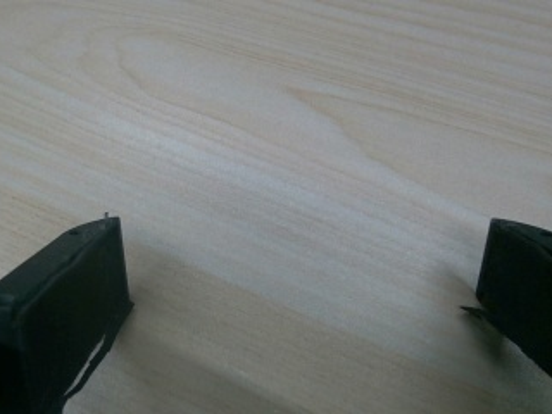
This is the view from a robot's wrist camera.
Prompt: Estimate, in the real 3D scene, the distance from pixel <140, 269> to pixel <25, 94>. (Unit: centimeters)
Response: 8.2 centimeters

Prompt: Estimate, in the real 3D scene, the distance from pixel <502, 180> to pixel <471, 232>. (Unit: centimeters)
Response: 2.2 centimeters

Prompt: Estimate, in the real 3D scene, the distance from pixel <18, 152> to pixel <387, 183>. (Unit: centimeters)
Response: 11.7 centimeters

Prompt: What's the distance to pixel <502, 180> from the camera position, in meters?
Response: 0.116 meters

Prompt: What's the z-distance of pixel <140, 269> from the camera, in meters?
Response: 0.100 meters

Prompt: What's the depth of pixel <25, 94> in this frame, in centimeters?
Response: 12.9 centimeters

